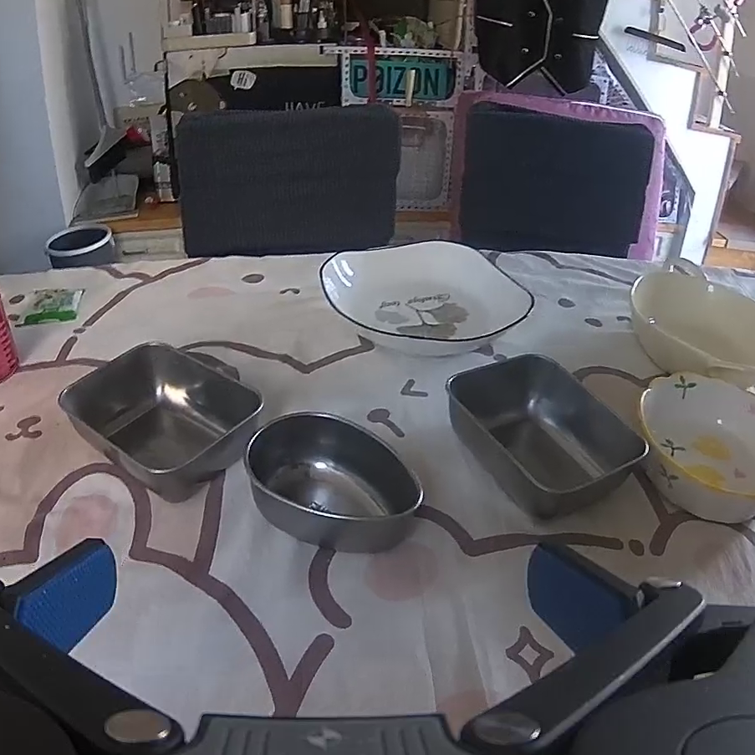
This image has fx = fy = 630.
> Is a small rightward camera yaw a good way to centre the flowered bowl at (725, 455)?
yes
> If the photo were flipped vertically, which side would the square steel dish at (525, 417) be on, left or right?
right
